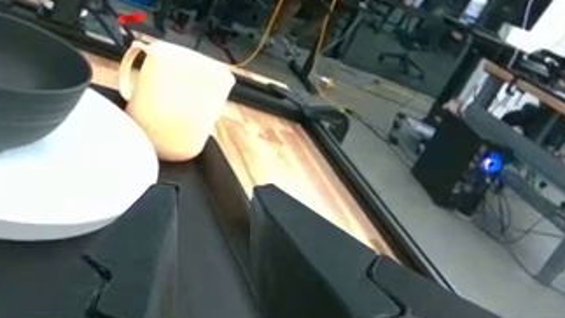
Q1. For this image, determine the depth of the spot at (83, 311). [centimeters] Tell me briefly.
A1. The z-distance from the camera to the spot at (83, 311) is 6.0 centimeters.

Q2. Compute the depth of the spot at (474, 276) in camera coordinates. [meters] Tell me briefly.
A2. The spot at (474, 276) has a depth from the camera of 2.650 meters.

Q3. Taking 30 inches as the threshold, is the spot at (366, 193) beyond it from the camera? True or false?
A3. False.

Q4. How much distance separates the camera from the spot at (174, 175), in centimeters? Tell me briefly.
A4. Relative to the camera, the spot at (174, 175) sits at a depth of 50.1 centimeters.

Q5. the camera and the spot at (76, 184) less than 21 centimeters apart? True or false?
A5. False.

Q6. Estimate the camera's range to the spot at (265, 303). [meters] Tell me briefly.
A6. The spot at (265, 303) is at a depth of 0.098 meters.

